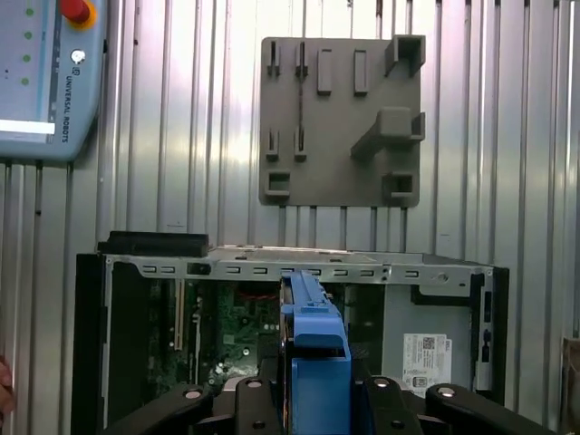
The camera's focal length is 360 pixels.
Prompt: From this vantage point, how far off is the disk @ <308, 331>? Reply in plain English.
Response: It's 5 inches away.

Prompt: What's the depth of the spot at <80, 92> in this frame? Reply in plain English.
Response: I'd estimate 17 inches.

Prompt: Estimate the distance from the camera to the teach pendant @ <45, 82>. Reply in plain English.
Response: I'd say 17 inches.

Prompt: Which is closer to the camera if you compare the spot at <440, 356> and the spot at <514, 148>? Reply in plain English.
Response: That's the spot at <440, 356>.

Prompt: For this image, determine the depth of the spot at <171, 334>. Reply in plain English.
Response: Around 17 inches.

